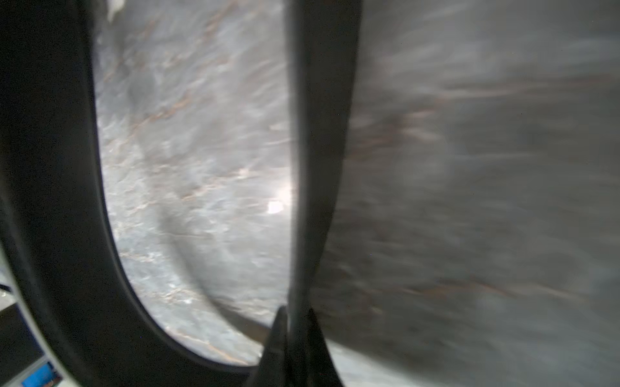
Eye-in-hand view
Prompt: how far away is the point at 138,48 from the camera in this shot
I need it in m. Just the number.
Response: 0.081

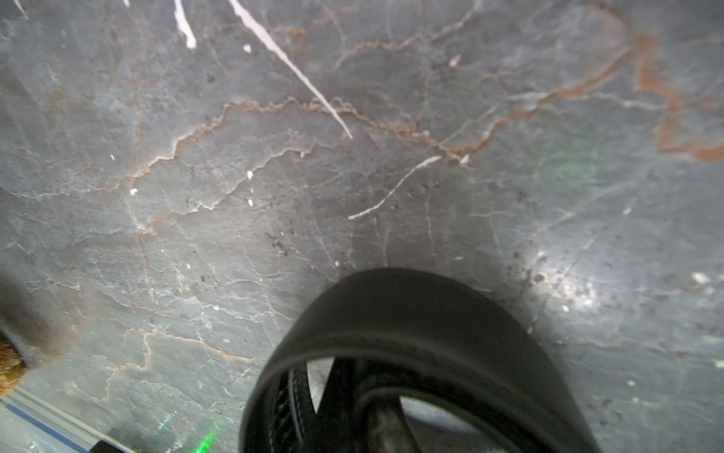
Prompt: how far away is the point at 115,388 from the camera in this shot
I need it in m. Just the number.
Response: 0.190

